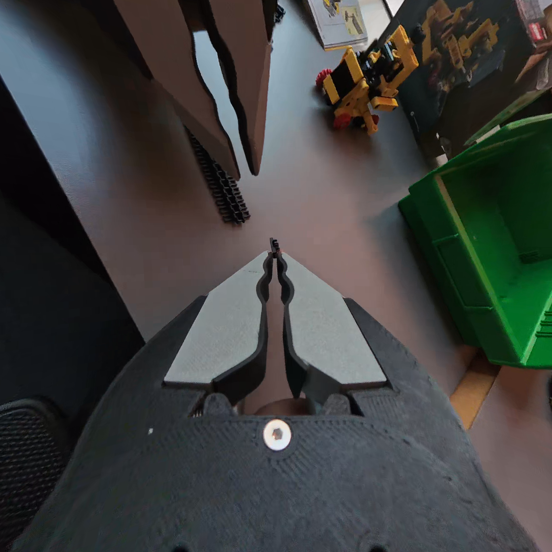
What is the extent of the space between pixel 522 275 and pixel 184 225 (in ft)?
1.614

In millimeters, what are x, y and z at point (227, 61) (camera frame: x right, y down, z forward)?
(-25, -111, 120)

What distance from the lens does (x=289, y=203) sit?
198 millimetres

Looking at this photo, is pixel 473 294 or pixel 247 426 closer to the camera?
pixel 247 426

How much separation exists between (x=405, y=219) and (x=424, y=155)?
5.00 inches

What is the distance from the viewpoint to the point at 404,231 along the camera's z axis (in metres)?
0.265

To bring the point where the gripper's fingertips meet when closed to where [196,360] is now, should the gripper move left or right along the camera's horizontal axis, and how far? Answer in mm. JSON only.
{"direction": "left", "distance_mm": 24}

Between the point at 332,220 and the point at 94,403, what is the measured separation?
248mm

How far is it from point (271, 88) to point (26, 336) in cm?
29.1

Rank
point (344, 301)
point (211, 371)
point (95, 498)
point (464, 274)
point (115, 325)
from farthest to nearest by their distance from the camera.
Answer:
point (464, 274), point (115, 325), point (344, 301), point (211, 371), point (95, 498)

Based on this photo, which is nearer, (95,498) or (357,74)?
(95,498)

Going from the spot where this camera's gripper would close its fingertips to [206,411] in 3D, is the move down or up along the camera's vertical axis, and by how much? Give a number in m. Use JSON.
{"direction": "down", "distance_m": 0.047}

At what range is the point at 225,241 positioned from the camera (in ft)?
0.540

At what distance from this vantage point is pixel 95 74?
0.482 feet

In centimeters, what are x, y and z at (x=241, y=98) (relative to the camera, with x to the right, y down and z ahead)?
(-1.9, -9.5, 12.4)

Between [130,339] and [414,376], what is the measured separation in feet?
0.712

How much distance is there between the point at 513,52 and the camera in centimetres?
21.5

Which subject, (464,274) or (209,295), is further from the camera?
(464,274)

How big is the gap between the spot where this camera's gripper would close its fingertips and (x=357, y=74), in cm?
18.7

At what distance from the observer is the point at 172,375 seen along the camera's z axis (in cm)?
6.6

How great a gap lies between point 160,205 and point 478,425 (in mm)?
322

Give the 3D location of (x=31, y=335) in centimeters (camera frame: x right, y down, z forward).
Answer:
(-19.0, 4.6, 17.9)

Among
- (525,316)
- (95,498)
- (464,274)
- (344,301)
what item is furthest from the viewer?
(525,316)

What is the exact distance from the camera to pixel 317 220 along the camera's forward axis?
208 millimetres

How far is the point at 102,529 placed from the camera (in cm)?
3.8

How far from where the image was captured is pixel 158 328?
13.5 cm

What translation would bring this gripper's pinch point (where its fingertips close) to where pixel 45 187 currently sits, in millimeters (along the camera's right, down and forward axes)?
(-258, -85, 107)
